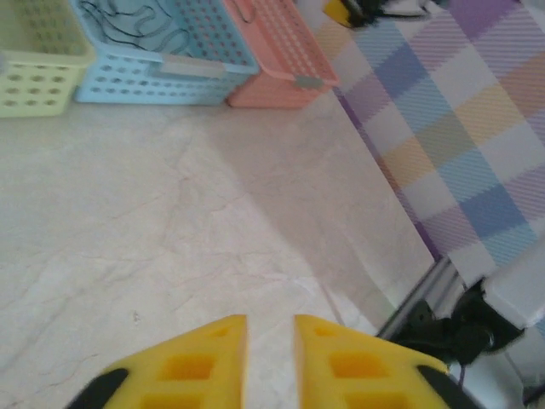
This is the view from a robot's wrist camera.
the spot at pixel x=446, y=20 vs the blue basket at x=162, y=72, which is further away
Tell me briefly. Probably the spot at pixel x=446, y=20.
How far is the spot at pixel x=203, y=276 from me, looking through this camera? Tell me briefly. I'd say 331 mm.
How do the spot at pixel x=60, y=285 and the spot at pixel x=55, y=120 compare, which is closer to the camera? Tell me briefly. the spot at pixel x=60, y=285
